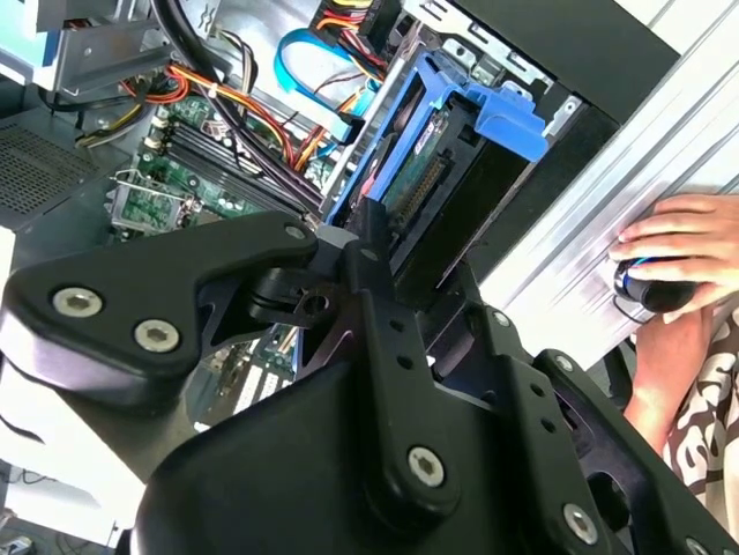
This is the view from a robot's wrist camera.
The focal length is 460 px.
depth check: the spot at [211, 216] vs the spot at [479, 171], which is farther The spot at [211, 216]
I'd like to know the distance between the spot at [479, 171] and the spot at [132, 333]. Approx. 3.7 in
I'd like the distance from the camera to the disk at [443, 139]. Approx. 5.1 in
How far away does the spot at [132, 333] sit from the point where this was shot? Approx. 2.6 in
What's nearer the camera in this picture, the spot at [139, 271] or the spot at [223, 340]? The spot at [139, 271]
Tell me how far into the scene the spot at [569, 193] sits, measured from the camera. Approx. 16.3 in
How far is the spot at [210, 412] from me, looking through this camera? Approx. 17.3 in
